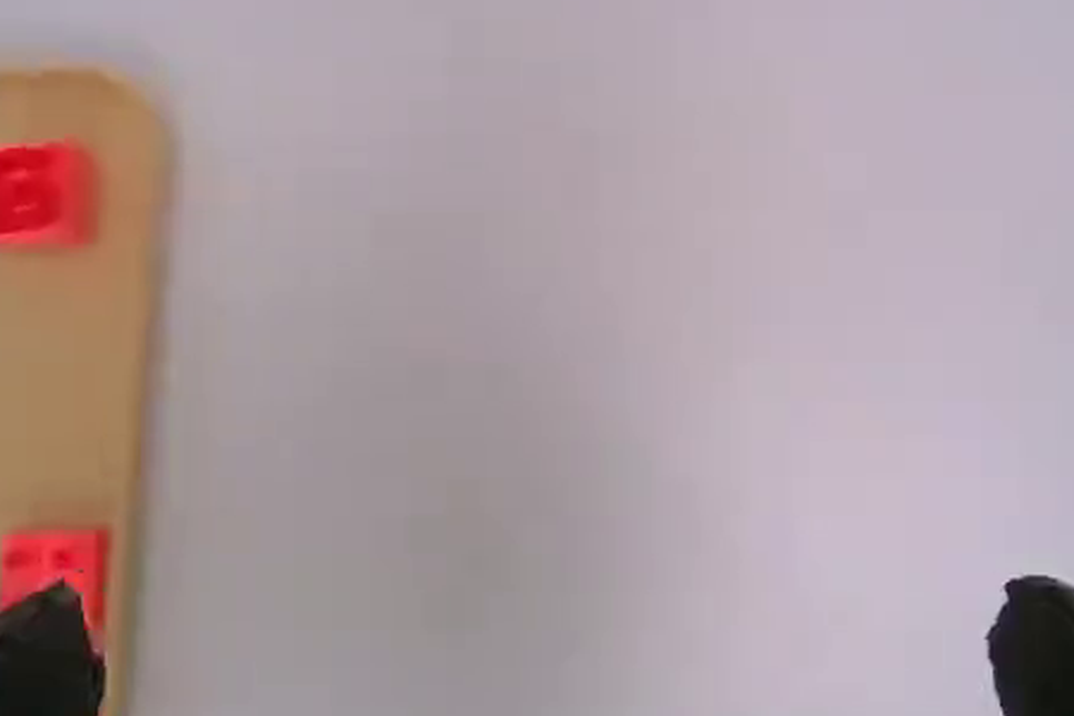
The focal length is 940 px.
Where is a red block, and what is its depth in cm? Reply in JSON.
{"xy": [32, 192], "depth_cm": 30.8}
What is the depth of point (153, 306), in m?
0.323
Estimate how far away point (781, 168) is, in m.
0.328
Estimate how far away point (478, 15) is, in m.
0.341
